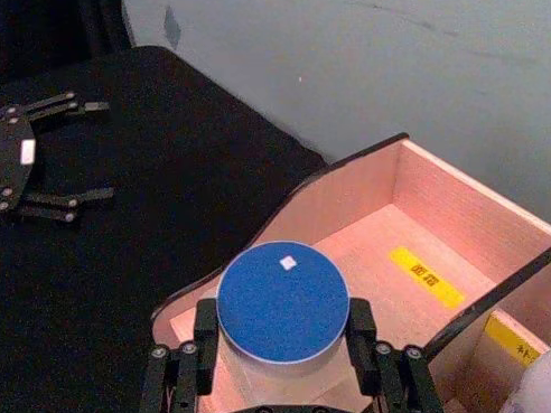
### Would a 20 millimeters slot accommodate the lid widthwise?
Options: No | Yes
No

